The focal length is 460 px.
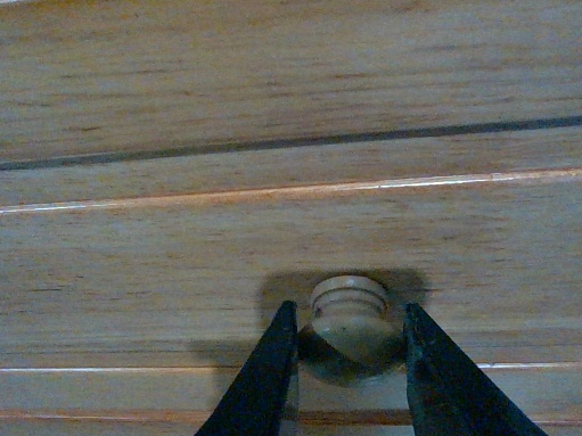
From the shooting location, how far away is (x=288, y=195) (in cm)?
8.8

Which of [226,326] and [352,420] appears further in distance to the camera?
[352,420]

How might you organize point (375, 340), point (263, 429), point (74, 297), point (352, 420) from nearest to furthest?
1. point (263, 429)
2. point (375, 340)
3. point (74, 297)
4. point (352, 420)

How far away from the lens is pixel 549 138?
7.5 centimetres

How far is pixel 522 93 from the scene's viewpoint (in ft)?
0.230

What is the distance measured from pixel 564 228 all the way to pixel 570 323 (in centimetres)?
3.4

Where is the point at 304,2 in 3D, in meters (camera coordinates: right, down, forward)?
(0.002, -0.031, 0.065)

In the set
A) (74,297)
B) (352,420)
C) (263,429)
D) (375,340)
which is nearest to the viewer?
(263,429)

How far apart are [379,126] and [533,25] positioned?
2.6 cm

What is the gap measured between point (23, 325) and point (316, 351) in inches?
3.41

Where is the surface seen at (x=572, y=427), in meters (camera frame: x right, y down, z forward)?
(0.093, 0.069, 0.144)

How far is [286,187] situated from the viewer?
0.087 m

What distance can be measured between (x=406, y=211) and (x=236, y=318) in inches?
2.10

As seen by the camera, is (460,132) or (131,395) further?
(131,395)

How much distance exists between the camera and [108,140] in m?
0.083

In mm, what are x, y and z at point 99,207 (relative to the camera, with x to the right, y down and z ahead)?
(-39, -2, 95)

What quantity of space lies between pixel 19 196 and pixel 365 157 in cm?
7.0

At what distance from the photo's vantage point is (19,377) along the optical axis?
152 millimetres

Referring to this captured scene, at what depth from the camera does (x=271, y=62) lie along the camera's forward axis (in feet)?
0.233

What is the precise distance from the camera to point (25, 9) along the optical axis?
0.070 meters

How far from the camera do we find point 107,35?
0.233 feet

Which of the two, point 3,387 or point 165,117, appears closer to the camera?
point 165,117

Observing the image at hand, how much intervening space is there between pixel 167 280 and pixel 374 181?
0.055 m
